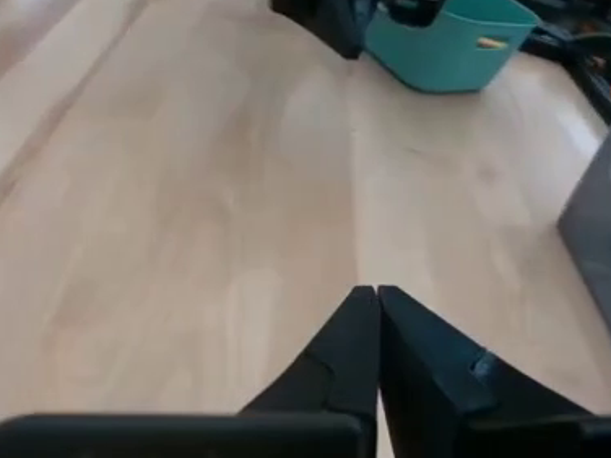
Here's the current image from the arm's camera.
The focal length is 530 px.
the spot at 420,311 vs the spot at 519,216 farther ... spot at 519,216
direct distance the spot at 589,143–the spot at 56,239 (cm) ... 48.6
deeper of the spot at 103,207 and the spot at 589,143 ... spot at 589,143
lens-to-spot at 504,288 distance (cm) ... 31.8
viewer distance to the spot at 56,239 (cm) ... 25.5
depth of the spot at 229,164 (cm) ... 33.2
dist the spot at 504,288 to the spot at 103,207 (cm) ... 23.6
